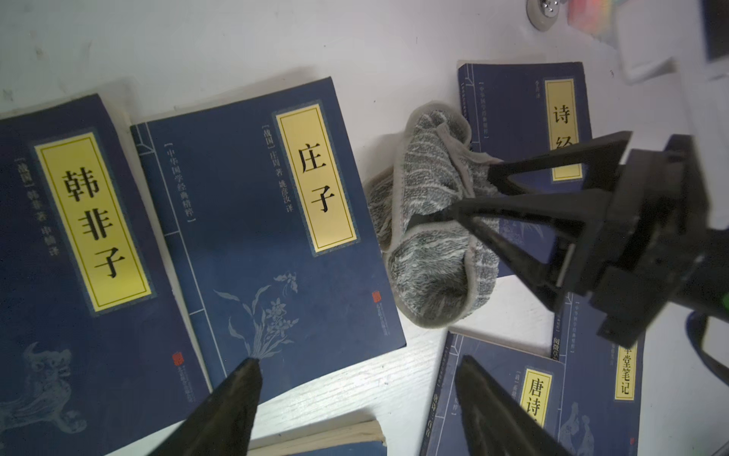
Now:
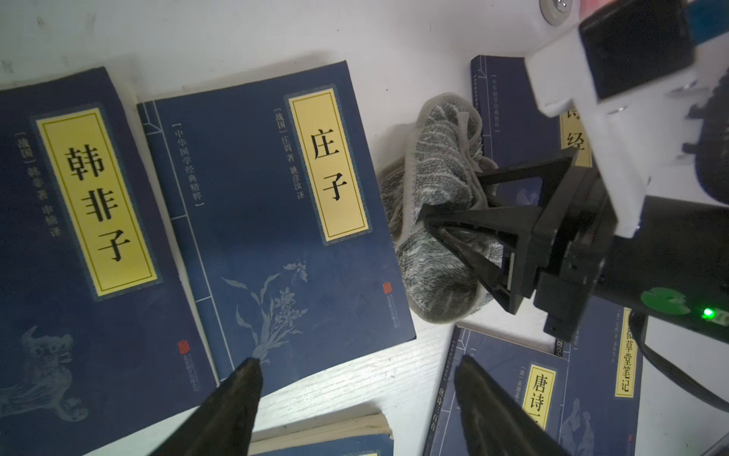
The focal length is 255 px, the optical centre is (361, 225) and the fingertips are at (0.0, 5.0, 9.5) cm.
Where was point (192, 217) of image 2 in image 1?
[184, 233]
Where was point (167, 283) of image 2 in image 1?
[161, 297]
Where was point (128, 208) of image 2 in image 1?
[122, 226]
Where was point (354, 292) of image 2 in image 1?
[344, 301]
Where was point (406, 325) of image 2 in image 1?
[396, 333]
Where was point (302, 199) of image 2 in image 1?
[291, 212]
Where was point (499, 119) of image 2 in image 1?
[487, 125]
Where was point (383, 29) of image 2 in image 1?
[368, 42]
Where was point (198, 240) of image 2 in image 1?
[190, 254]
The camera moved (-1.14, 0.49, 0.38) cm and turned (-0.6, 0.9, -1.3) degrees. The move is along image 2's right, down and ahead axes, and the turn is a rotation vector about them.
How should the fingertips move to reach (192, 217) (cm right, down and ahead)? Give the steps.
Match in image 1: (184, 233)
Lens distortion: small
Corrected for the turn = (184, 233) rotated by (0.6, -0.9, 1.3) degrees = (178, 226)
Parallax in x = 178 - 192 = -14 px
Pixels from centre = 178 - 361 = -183 px
Depth = (focal length * move right - pixels from centre * move ahead) / parallax = (255 * (-1.14) - (-183) * 0.38) / (-14) = (-290.7 - (-69.54)) / (-14) = -221.16 / (-14) = 15.8 cm
Right of the camera = (x - centre x) * depth / focal length = (192 - 361) * 15.8 / 255 = -10.5 cm
Down from the camera = (y - centre y) * depth / focal length = (217 - 225) * 15.8 / 255 = -0.5 cm
Offset = (right, down, depth) - fingertips = (-10.5, -0.5, 15.8) - (0.0, 5.0, 9.5) = (-10.5, -5.5, 6.3) cm
Between the fingers? no
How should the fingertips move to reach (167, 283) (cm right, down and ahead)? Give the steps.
Match in image 1: (161, 297)
Lens distortion: small
Corrected for the turn = (161, 297) rotated by (0.6, -0.9, 1.3) degrees = (153, 290)
Parallax in x = 153 - 167 = -14 px
Pixels from centre = 153 - 361 = -208 px
Depth = (focal length * move right - pixels from centre * move ahead) / parallax = (255 * (-1.14) - (-208) * 0.38) / (-14) = (-290.7 - (-79.04)) / (-14) = -211.66 / (-14) = 15.1 cm
Right of the camera: about -11.5 cm
Down from the camera: about 3.2 cm
Offset = (right, down, depth) - fingertips = (-11.5, 3.2, 15.1) - (0.0, 5.0, 9.5) = (-11.5, -1.8, 5.6) cm
Between the fingers? no
